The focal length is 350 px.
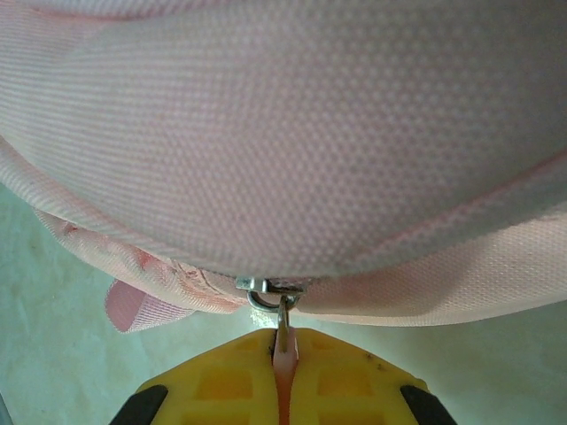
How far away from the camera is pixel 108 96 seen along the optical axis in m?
0.07

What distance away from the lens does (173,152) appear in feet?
0.23

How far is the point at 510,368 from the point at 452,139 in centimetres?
8.6

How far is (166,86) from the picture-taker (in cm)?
6.8

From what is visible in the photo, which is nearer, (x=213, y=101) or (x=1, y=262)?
(x=213, y=101)

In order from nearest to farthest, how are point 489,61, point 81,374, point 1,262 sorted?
point 489,61
point 81,374
point 1,262

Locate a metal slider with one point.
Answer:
[270, 287]

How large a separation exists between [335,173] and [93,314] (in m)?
0.20

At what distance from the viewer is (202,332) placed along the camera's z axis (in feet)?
0.54

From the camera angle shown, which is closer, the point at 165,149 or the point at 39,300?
the point at 165,149

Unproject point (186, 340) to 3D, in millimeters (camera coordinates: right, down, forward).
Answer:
(-48, 62, 168)

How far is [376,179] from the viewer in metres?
0.06

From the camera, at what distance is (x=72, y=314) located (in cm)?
21.5

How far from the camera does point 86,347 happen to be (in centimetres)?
20.4

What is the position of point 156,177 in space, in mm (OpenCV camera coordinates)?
(-27, -7, 72)

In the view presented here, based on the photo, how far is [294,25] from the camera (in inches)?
2.36

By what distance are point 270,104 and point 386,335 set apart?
0.10 m
